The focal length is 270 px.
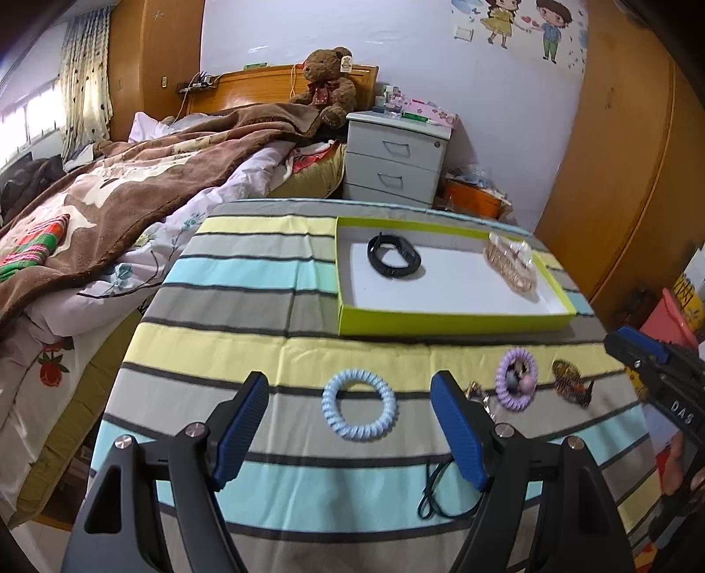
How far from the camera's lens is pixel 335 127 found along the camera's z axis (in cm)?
95.3

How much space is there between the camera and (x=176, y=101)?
4.139 feet

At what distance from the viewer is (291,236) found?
32.3 cm

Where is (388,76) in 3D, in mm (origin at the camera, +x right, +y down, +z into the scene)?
(209, -1185, 1039)

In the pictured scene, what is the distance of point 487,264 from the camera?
0.327 meters

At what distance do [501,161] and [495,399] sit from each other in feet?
4.628

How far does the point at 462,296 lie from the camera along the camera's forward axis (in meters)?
0.276

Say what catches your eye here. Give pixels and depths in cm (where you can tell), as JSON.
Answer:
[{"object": "striped tablecloth", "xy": [247, 282], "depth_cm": 25.9}, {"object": "black band bracelet", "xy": [393, 260]}, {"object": "pale blue spiral hair tie", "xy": [359, 411]}, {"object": "lilac spiral hair tie", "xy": [517, 378]}, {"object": "dark cord", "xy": [434, 489]}]

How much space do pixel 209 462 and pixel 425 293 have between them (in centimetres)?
24.7

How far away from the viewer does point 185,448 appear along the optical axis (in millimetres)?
61

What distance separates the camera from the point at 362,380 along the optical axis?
196 mm

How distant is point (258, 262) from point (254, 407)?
21.5 centimetres

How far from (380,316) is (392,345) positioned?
3.2cm

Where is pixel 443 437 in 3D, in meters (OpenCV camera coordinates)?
(0.068, 0.096, 0.169)

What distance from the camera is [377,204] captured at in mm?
411

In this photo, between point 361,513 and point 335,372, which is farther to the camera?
point 335,372

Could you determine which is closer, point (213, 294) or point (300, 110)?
point (213, 294)

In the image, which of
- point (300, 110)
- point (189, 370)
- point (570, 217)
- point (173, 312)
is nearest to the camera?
point (189, 370)
